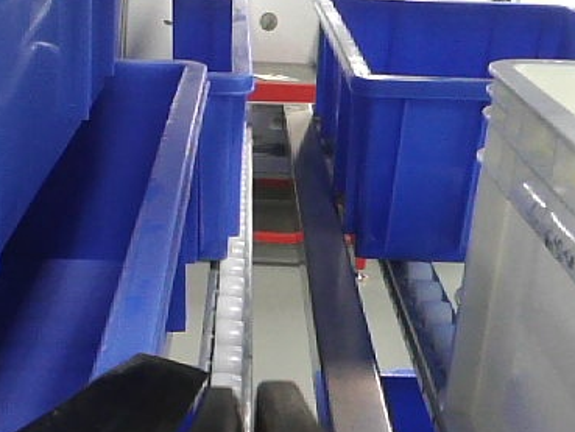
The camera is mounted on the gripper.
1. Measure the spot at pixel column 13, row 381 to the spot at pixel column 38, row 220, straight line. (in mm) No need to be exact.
174 mm
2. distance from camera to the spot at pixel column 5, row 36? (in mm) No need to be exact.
303 mm
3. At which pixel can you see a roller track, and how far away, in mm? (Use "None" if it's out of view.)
column 231, row 293, 634 mm
